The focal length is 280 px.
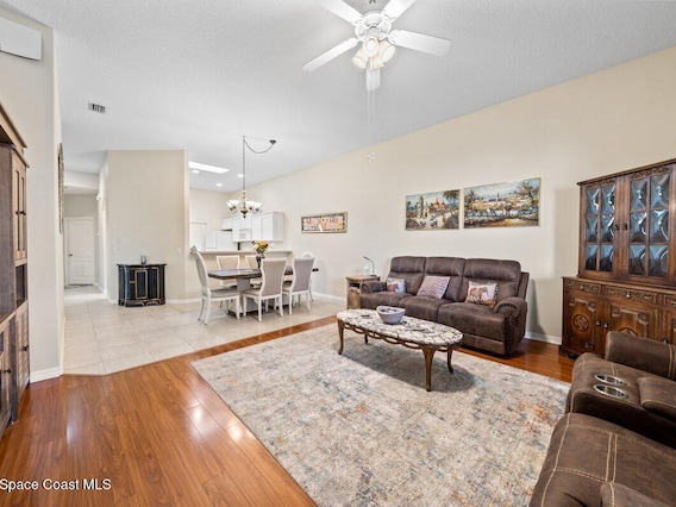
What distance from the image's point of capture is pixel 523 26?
8.14 ft

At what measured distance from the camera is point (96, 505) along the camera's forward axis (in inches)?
51.5

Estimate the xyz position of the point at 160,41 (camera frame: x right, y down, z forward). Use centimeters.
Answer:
(-165, -196, 257)

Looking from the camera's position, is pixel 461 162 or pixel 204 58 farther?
pixel 461 162

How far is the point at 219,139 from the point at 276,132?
1152 mm

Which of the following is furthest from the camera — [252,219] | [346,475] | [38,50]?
[252,219]

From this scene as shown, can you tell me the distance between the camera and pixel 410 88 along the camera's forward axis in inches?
136

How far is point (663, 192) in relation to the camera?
2.52 meters

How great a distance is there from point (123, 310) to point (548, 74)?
286 inches

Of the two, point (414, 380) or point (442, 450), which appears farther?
point (414, 380)

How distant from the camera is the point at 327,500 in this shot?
1.37 m

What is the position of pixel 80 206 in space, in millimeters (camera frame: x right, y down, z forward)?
(-7591, -1384, 8117)

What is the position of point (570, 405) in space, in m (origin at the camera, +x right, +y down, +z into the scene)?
(1.18, 0.78, 1.48)

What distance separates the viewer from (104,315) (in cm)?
468

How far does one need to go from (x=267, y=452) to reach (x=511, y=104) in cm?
465

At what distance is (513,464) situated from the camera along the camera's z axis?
160 centimetres

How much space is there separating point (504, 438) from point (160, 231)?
6.40 meters

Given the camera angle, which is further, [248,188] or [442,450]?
[248,188]

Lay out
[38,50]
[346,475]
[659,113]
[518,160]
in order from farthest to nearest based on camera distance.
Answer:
[518,160], [659,113], [38,50], [346,475]

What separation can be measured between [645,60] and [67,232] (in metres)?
12.0

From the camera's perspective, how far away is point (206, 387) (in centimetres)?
241

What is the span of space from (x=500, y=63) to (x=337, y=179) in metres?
3.59

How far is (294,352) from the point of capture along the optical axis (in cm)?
317
